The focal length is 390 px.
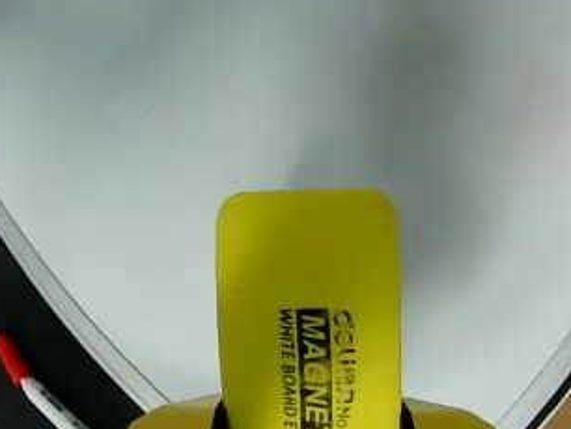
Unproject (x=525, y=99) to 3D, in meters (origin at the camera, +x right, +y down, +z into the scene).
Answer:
(0.129, -0.064, 0.179)

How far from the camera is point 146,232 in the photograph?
0.676 feet

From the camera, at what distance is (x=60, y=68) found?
0.232 m

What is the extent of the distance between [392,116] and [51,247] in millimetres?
216

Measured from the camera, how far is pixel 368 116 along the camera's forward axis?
7.57 inches

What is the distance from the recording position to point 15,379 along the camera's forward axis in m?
0.211

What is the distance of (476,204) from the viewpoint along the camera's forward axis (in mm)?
179

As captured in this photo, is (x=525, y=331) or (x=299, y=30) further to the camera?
(x=299, y=30)

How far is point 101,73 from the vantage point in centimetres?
22.4

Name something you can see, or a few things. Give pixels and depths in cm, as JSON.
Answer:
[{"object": "yellow eraser", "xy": [308, 338], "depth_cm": 9.0}]

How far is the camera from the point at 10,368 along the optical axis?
0.698ft

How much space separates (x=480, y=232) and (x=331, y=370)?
0.417 feet

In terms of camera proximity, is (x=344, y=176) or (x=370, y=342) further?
(x=344, y=176)

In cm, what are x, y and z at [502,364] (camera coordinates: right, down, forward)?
(11.1, 7.7, 16.9)

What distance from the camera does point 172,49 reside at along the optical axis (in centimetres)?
21.6

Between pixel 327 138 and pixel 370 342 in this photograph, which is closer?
pixel 370 342

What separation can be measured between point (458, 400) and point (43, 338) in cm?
25.6

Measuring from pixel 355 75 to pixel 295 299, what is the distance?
14.3 cm
